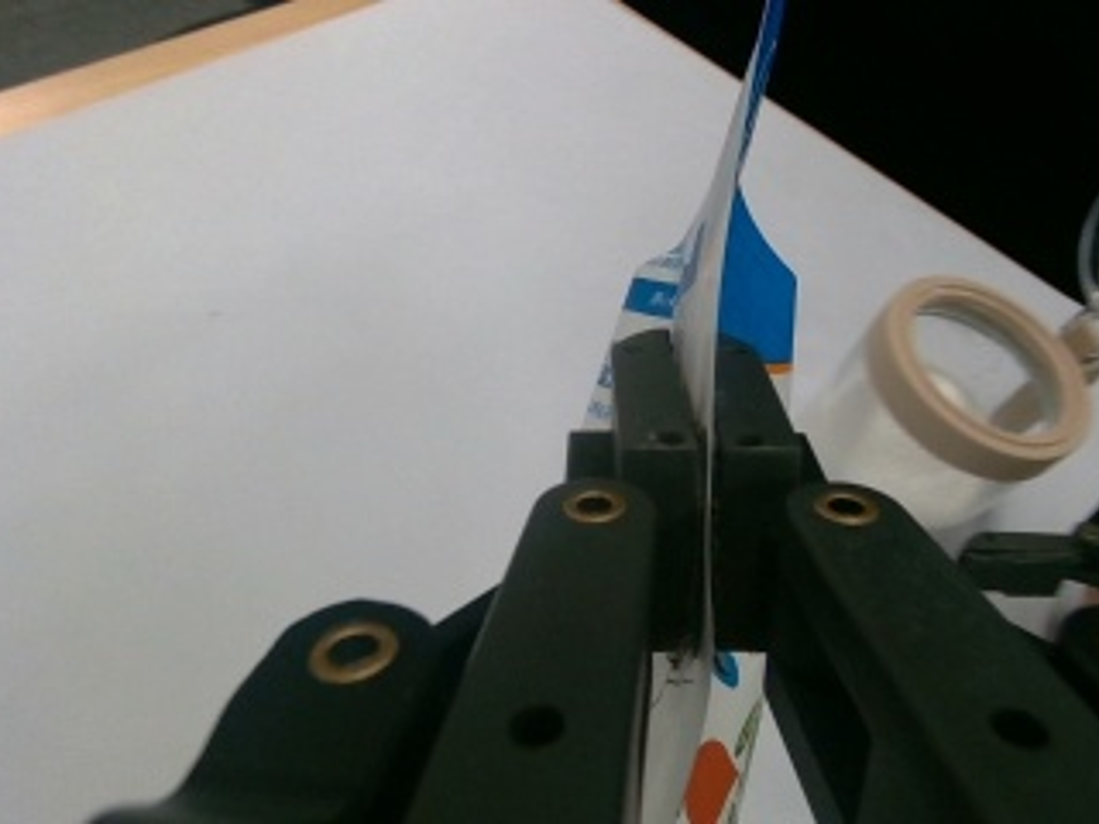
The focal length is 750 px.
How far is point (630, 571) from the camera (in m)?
0.07
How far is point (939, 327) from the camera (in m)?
0.28
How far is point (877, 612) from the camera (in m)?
0.06
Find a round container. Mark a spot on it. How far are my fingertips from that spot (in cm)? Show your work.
Where the fingertips would meet: pixel (694, 426), depth: about 11.2 cm
Round container: pixel (949, 413), depth: about 23.9 cm
Forward = object depth - fingertip depth = 23.9 - 11.2 = 12.7 cm
Right of the fingertips: about 9.3 cm
Down from the fingertips: about -0.2 cm
Straight-line distance = sqrt(forward^2 + right^2 + down^2) = sqrt(12.7^2 + 9.3^2 + (-0.2)^2) = 15.7 cm
